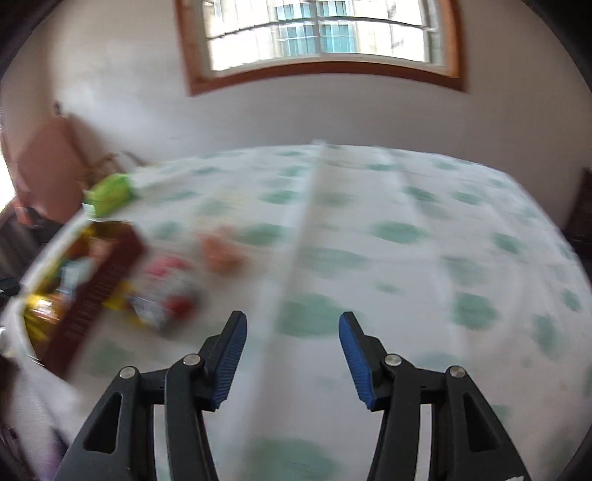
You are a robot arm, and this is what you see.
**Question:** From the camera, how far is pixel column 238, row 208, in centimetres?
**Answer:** 32.7

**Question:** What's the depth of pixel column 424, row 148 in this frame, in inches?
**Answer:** 38.2

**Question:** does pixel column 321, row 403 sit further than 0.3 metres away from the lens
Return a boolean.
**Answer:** false

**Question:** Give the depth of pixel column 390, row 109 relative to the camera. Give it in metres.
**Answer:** 0.890

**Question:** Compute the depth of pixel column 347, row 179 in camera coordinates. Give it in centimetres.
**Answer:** 36.6

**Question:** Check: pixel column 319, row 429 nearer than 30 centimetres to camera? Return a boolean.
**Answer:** true

